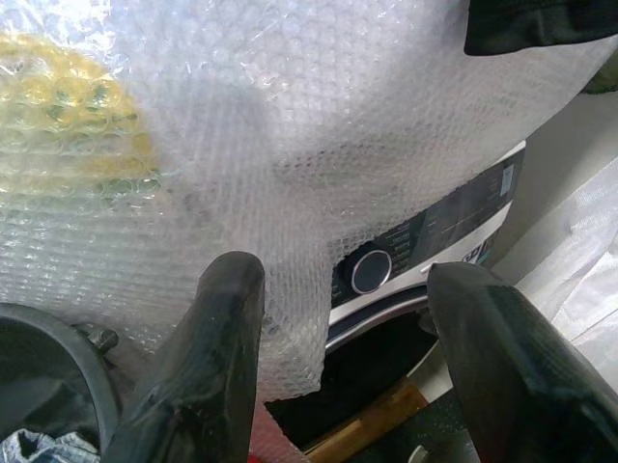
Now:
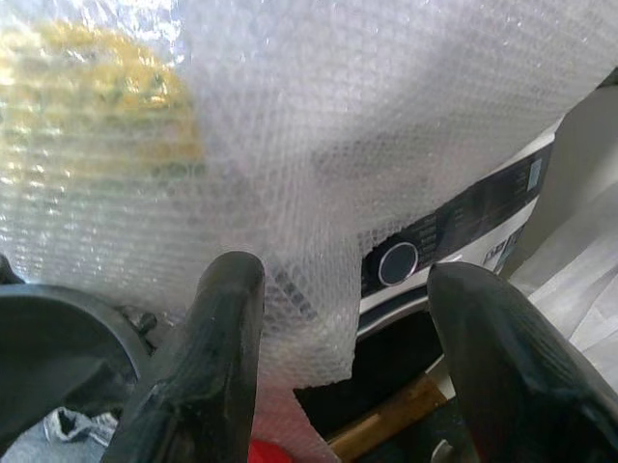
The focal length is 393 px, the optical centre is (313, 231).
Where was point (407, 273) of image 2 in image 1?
[381, 281]
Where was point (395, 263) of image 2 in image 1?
[368, 271]
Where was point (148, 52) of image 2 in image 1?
[80, 64]
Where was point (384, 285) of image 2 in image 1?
[358, 293]
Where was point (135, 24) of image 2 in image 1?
[64, 35]
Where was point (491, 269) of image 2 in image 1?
hidden
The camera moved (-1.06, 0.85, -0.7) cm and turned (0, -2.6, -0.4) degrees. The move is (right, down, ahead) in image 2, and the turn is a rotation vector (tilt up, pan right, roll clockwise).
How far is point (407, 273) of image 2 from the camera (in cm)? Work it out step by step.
Same point in image 1: (381, 281)
Lens distortion: small
Corrected for the turn = (381, 281) rotated by (0, 2.6, 0.4) degrees = (399, 282)
Shift in y = 282 - 273 = 9 px, too small to triangulate
Depth by eye ≈ 42.6 cm
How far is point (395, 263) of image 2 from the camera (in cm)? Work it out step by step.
Same point in image 1: (368, 271)
Lens distortion: small
Corrected for the turn = (368, 271) rotated by (0, 2.6, 0.4) degrees = (386, 272)
Shift in x = 386 - 395 = -9 px, too small to triangulate
Depth by eye ≈ 40.6 cm
